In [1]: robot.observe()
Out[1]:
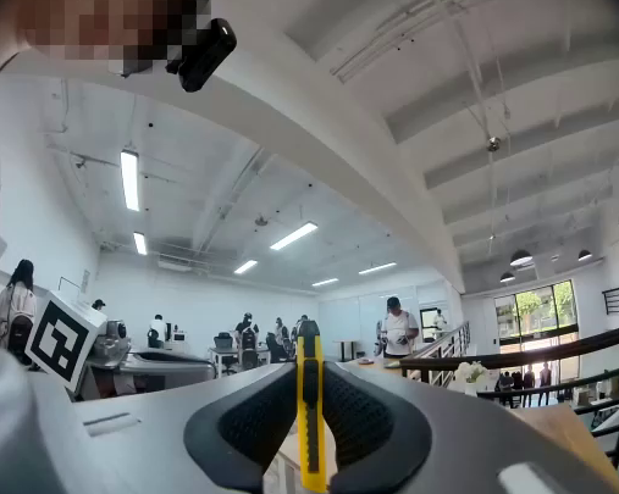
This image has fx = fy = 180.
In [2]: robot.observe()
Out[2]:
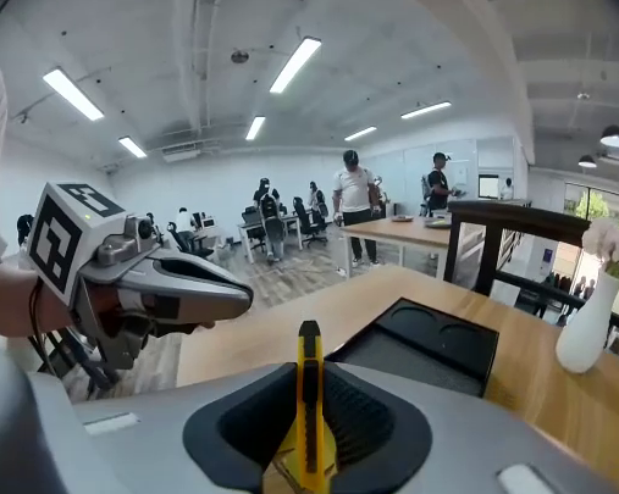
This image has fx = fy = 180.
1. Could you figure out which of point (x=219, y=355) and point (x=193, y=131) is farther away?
point (x=193, y=131)
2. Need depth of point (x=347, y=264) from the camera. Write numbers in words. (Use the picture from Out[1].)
twenty-two feet
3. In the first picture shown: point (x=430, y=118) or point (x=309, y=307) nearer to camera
point (x=430, y=118)
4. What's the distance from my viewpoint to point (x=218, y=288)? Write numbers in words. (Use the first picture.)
eighteen feet
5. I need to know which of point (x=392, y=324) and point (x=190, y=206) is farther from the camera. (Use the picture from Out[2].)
point (x=190, y=206)
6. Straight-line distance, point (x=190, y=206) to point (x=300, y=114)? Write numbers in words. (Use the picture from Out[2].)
thirteen feet
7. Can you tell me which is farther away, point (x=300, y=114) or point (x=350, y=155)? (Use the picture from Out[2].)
point (x=300, y=114)
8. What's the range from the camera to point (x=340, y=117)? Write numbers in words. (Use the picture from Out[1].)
four feet
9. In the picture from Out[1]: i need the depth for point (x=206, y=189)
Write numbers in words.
ten feet
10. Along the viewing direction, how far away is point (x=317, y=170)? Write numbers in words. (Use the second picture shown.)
twenty feet
